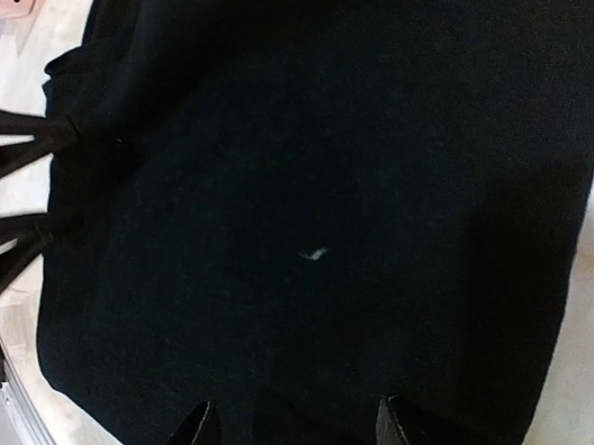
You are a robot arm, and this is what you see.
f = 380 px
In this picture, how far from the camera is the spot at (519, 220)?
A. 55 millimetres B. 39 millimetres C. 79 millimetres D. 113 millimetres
C.

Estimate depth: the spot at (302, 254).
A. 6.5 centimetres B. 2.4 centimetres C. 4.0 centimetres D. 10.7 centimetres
D.

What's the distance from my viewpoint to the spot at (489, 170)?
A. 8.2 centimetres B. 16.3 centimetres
A.

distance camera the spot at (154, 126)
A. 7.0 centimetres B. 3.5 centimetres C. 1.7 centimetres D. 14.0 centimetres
D.

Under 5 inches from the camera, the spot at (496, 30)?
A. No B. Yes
B.

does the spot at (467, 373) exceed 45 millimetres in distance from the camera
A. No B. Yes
B.

